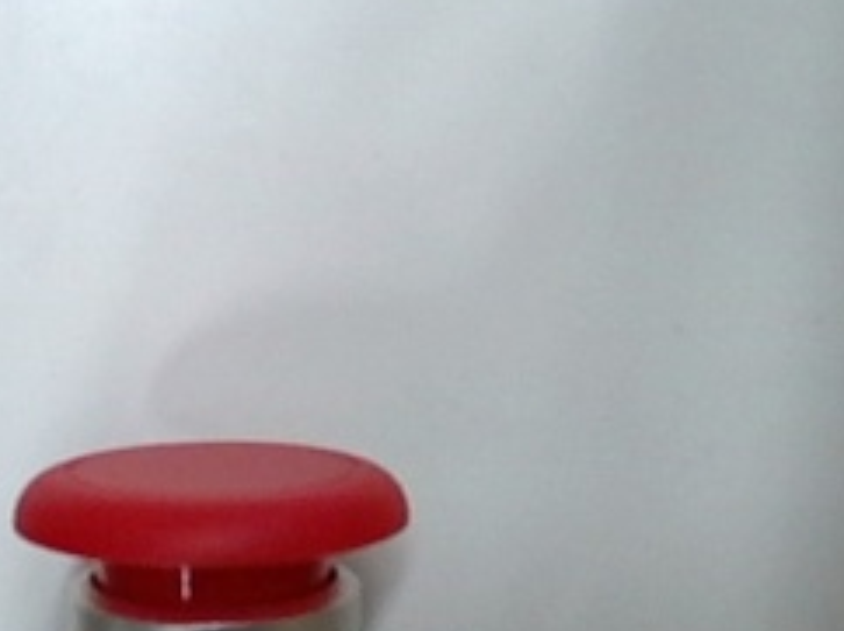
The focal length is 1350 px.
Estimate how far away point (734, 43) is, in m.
0.169
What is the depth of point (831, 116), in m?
0.171
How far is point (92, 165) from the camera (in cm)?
17.0
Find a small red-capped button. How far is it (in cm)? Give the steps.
Location: (217, 528)
Opposite edges: (19, 531), (395, 531)
Apparent size = 395 − 19 = 376 px
Physical size ≈ 3.8 cm
Distance = focal length × physical size / apparent size = 1350 × 3.8 / 376 = 13.6 cm
